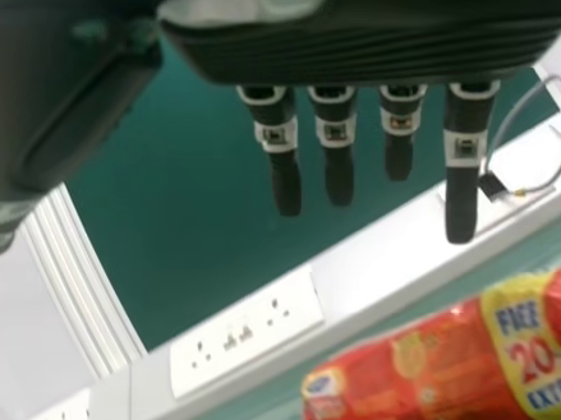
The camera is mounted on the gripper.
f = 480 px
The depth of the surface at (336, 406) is 6.6 in.
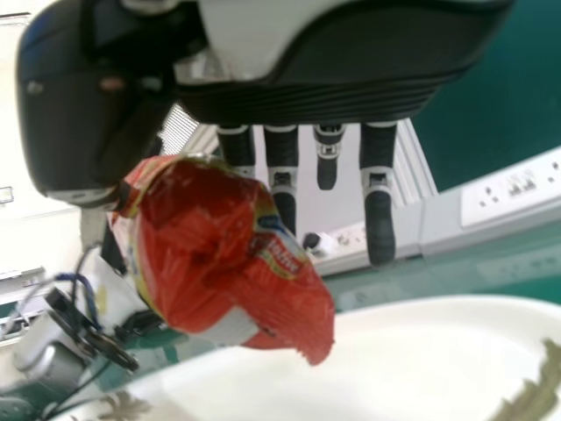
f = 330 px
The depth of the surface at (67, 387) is 7.2 in.
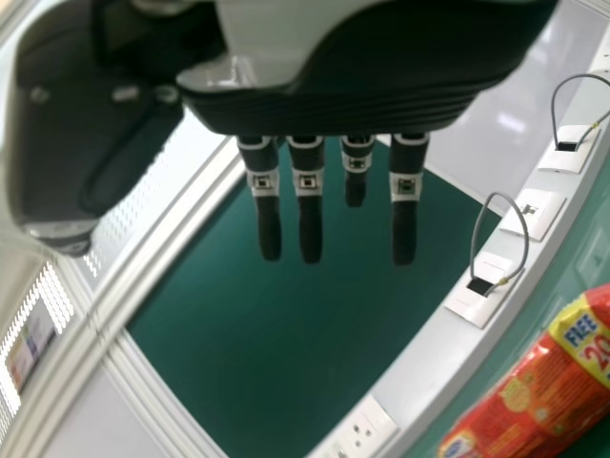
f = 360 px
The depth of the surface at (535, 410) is 5.1 in.
